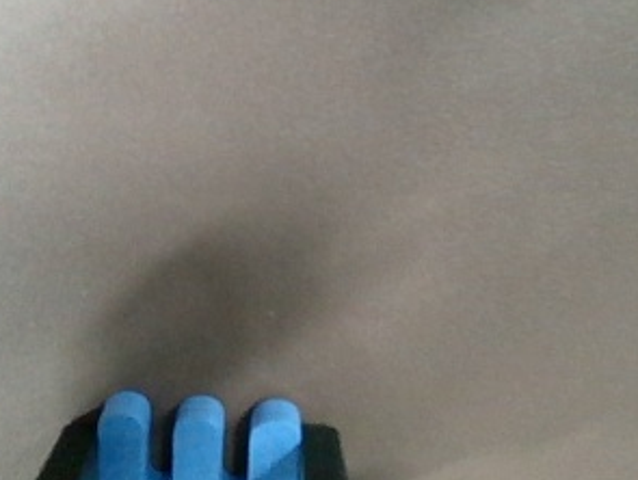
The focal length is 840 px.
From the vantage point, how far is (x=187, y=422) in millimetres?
149

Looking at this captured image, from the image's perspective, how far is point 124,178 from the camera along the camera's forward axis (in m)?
0.139

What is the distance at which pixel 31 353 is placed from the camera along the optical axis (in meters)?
0.148

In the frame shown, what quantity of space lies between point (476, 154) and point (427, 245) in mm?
18

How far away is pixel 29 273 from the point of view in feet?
0.469

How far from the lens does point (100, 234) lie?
142 millimetres

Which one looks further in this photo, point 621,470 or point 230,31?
point 621,470

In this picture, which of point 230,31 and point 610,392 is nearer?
point 230,31

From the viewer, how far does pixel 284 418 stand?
0.152 metres

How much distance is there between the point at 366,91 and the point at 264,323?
0.045m

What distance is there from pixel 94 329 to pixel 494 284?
7.2 cm

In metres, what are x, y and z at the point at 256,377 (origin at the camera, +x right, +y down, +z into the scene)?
(-0.012, 0.025, 0.155)

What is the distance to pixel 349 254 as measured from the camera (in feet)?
0.487

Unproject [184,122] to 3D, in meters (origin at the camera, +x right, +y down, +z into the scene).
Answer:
(-0.022, -0.020, 0.137)

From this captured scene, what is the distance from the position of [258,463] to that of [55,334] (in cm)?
4.3

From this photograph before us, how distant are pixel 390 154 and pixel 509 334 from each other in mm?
41

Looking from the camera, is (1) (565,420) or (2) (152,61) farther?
(1) (565,420)

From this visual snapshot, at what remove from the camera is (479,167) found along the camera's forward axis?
0.479 feet

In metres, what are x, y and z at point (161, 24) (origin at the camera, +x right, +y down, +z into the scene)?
(-0.025, -0.035, 0.131)

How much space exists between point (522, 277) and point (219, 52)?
0.067 m

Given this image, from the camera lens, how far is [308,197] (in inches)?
5.68
